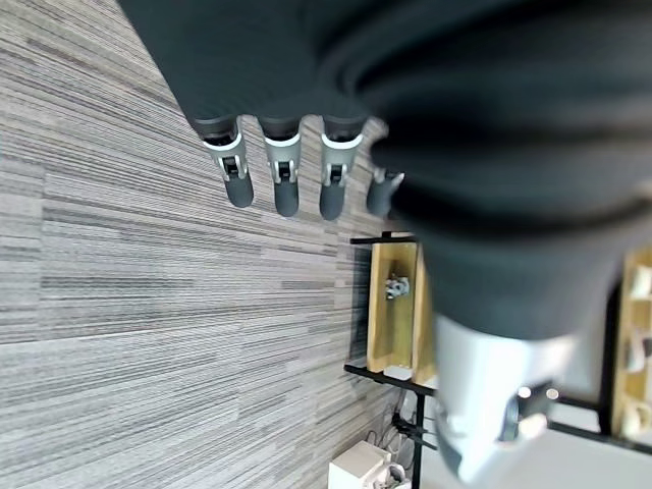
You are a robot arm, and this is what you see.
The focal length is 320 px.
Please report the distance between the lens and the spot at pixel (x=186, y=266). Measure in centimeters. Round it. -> 69 cm
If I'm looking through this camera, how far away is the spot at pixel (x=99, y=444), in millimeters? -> 571 mm
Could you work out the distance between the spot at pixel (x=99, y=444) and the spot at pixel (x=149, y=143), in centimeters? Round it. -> 57 cm
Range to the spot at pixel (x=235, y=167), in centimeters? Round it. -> 14 cm
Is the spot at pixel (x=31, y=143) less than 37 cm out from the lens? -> No
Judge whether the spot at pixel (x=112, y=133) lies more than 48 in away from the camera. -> No
